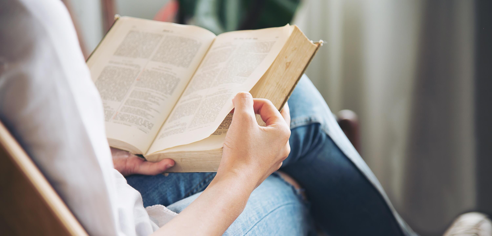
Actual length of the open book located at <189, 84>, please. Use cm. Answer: The estimated length of the open book located at <189, 84> is 28 cm.
